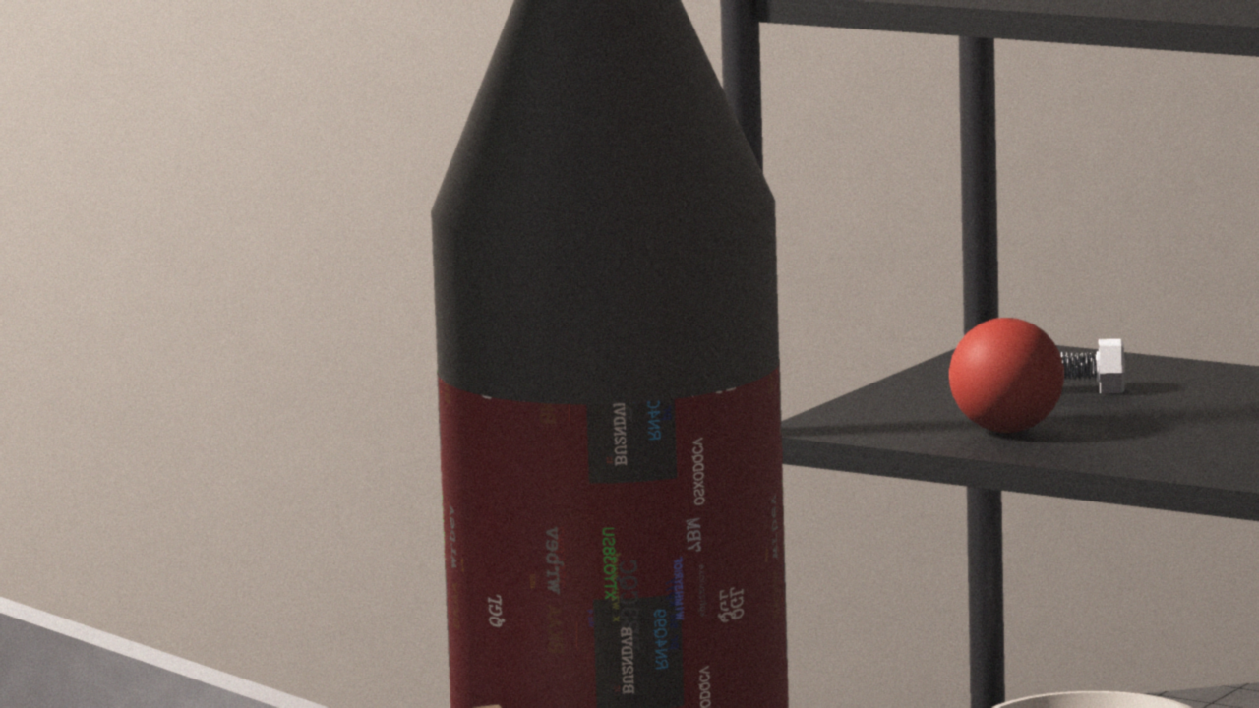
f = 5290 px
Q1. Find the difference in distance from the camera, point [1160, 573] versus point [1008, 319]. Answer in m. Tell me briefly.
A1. It's 1.91 meters deeper.

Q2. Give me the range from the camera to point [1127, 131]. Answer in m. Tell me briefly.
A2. Close to 4.42 meters.

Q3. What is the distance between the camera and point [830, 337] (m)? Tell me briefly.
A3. Maybe 4.40 meters.

